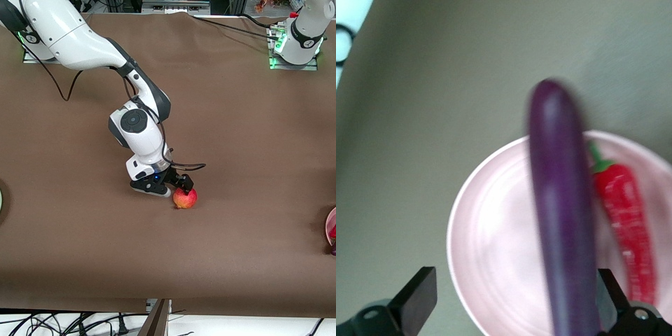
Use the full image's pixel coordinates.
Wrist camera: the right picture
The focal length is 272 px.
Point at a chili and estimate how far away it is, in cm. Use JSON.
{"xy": [627, 227], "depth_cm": 18.6}
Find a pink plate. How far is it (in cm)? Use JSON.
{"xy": [490, 245], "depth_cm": 23.2}
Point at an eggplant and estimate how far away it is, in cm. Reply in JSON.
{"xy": [562, 231], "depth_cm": 17.0}
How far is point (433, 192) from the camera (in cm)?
24.9
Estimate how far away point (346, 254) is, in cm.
28.7
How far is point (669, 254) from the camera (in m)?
0.20
